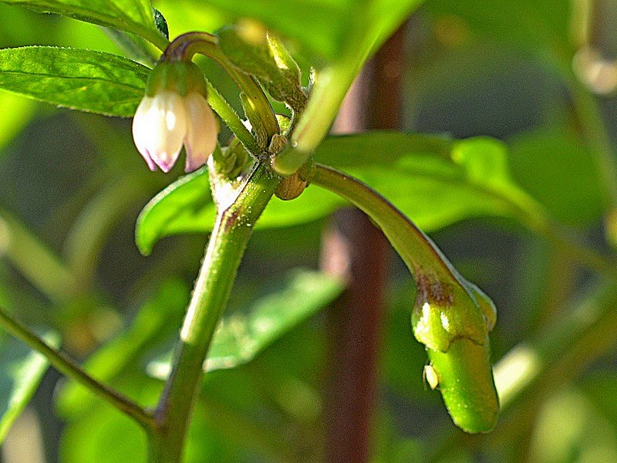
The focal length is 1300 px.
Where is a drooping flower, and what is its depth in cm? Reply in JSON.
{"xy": [175, 118], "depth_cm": 14.3}
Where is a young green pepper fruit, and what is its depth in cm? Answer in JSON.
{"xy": [458, 350], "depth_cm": 15.6}
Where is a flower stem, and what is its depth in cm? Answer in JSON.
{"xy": [237, 76], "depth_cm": 14.5}
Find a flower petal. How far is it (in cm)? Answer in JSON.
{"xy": [160, 128], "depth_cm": 14.4}
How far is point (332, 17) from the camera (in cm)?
11.9
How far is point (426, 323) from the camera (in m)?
0.159
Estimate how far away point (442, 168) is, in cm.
22.8
